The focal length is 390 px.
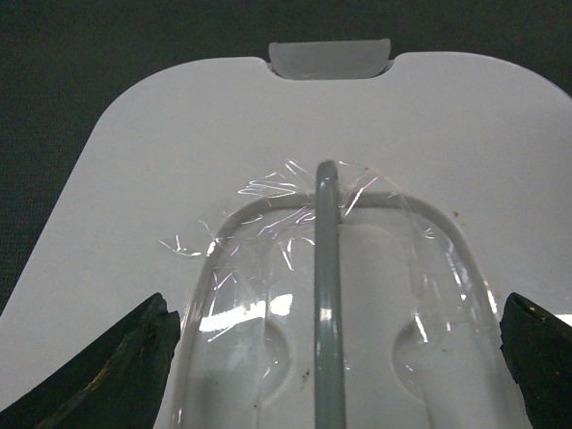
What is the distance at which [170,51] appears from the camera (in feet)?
0.844

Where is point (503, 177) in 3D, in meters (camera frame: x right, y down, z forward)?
(0.082, -0.014, 0.142)

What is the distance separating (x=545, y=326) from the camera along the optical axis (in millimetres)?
81

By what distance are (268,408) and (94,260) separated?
7.9 centimetres

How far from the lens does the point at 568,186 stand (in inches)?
5.44

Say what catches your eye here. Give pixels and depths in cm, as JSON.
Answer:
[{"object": "white lid", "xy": [469, 138], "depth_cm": 15.5}]

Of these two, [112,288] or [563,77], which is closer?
[112,288]

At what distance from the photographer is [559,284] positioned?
11.7cm

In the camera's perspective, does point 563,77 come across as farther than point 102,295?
Yes

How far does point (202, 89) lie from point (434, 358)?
153 mm

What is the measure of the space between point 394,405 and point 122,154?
142 mm

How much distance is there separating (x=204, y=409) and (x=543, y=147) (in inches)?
6.14

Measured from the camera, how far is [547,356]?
8.0 cm

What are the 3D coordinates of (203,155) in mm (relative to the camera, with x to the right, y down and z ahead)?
(-34, -24, 161)

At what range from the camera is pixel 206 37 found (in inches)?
10.40

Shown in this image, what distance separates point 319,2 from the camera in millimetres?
279

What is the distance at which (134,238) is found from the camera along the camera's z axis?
5.58 inches

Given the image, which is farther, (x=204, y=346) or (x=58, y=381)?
(x=204, y=346)
